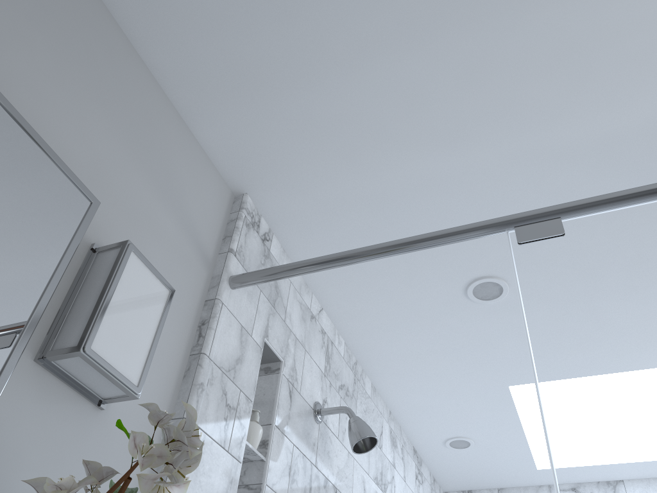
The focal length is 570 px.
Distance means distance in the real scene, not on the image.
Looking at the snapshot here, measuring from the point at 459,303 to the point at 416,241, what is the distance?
447 centimetres

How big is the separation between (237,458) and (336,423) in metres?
1.01

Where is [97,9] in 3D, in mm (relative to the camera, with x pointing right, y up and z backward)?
(-523, 536, -1290)

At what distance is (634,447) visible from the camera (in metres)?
5.21

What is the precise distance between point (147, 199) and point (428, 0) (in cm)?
78

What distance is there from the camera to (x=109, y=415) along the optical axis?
3.50 feet

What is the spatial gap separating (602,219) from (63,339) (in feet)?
17.0

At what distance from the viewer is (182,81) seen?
1453 millimetres

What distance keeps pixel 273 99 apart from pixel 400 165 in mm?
395

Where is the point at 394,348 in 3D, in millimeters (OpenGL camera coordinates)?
(672, -1046, -5814)

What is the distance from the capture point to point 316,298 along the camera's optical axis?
6.14 m

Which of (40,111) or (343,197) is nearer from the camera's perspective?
(40,111)

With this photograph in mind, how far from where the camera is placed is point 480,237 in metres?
5.25

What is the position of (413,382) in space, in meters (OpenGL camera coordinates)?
(0.86, -1.37, -5.74)

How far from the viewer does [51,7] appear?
1.15 meters

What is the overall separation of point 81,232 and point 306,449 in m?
4.34

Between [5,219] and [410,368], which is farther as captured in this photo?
[410,368]

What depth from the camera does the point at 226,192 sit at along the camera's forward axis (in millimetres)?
1683

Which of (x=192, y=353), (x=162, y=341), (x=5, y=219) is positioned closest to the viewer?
(x=5, y=219)

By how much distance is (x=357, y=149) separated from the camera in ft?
5.13

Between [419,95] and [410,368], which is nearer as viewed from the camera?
[419,95]

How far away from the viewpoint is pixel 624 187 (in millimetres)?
1589

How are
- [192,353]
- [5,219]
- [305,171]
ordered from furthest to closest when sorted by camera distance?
[305,171] → [192,353] → [5,219]
